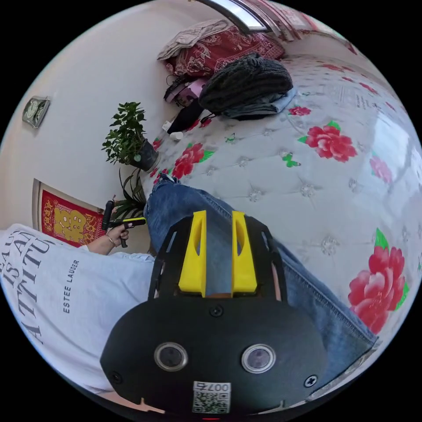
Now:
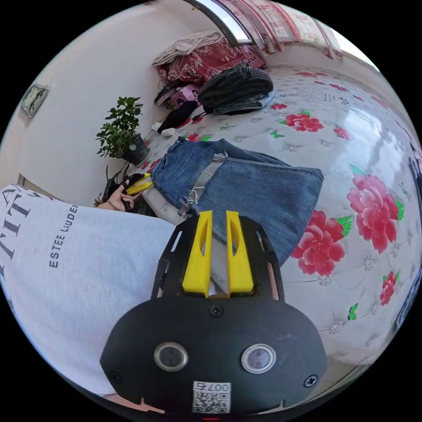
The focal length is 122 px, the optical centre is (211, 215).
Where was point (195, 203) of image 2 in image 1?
hidden
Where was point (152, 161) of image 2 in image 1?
[160, 169]
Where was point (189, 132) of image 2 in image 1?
[195, 139]
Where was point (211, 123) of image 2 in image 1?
[218, 130]
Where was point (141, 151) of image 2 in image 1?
[148, 158]
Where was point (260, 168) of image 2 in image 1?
hidden
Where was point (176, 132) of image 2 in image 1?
[183, 136]
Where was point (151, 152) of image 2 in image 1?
[160, 157]
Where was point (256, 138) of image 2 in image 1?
[264, 163]
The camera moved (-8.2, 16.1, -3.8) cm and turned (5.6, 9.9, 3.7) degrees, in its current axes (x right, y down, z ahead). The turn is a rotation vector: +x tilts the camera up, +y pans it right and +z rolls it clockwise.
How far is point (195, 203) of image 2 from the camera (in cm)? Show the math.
Same point in image 1: hidden, so can't triangulate
Depth ≈ 33.5 cm
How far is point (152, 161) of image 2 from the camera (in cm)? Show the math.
Same point in image 1: (160, 169)
Lens distortion: too large to triangulate
Depth ≈ 71.9 cm
